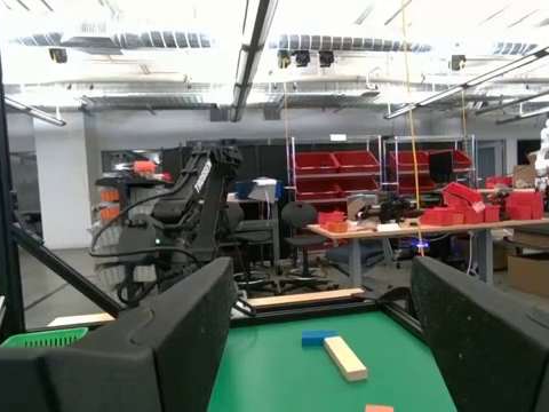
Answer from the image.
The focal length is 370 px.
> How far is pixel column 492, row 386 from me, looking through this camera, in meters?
0.07 m
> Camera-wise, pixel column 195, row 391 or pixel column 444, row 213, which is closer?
pixel column 195, row 391
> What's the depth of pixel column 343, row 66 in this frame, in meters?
4.89 m
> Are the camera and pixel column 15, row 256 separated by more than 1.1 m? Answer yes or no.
no
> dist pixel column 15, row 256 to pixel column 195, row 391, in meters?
0.73 m
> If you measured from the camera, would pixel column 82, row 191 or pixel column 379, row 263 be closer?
pixel column 379, row 263
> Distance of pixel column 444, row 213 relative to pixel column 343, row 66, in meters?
2.92 m
